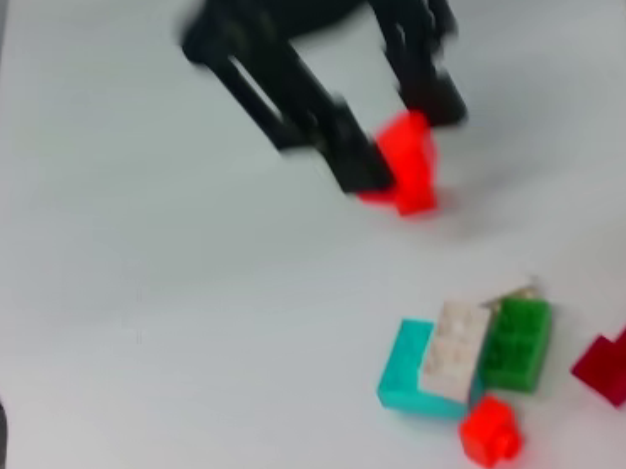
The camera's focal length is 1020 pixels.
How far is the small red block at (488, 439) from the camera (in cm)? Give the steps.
True size ≈ 2.0 cm
Edge pixels: (472, 460), (511, 411)
Size in pixels = √((511 − 472)² + (460 − 411)²) = 63 px
Distance = focal length × true size ÷ size in pixels = 1020 × 2.0 ÷ 63 = 32.4 cm
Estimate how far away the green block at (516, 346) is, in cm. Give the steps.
True size ≈ 3.2 cm
Edge pixels: (505, 388), (530, 299)
Size in pixels = √((530 − 505)² + (388 − 299)²) = 92 px
Distance = focal length × true size ÷ size in pixels = 1020 × 3.2 ÷ 92 = 35.5 cm
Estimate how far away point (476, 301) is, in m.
0.362
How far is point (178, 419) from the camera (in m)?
0.374
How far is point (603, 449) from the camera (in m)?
0.310
